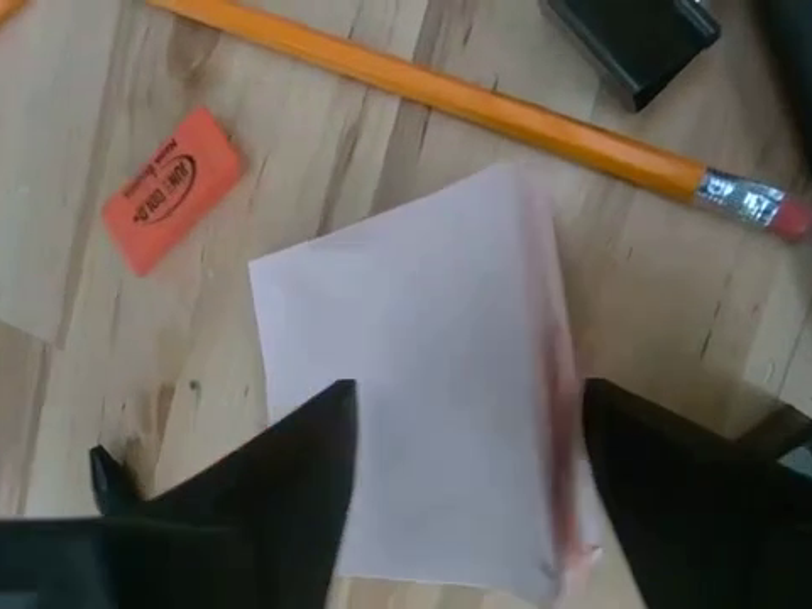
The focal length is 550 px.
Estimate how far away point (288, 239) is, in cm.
13.9
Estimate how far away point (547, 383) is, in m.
0.110
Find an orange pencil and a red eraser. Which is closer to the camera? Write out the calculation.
Orange pencil: pixel (598, 149), depth: about 11.1 cm
Red eraser: pixel (154, 210), depth: about 14.8 cm
Comparison: 11.1 < 14.8
Closer to the camera: orange pencil
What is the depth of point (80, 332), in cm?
16.3
